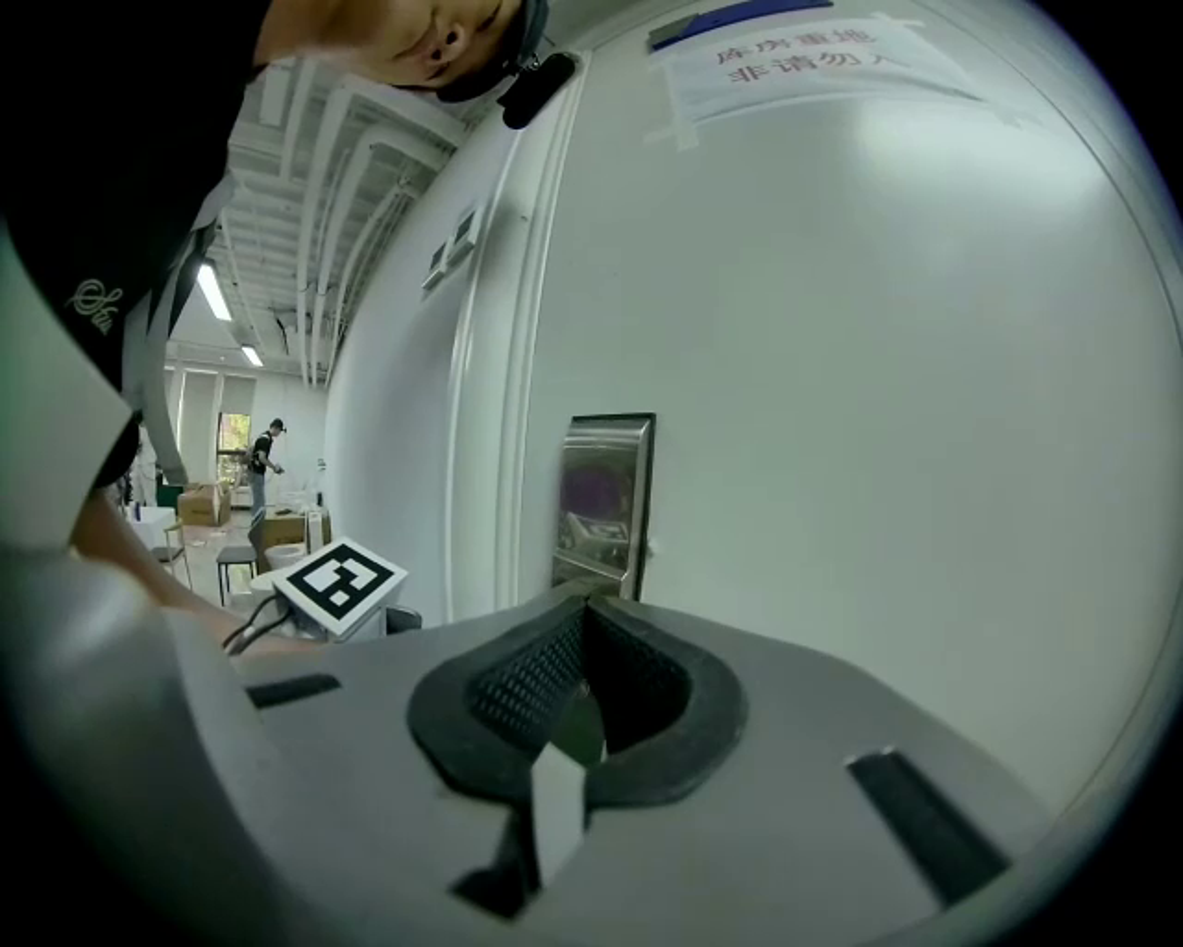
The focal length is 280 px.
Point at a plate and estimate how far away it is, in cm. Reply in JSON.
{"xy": [605, 491], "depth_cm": 18.5}
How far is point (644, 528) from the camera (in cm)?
17.4
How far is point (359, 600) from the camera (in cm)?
12.2
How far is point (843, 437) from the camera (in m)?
0.11
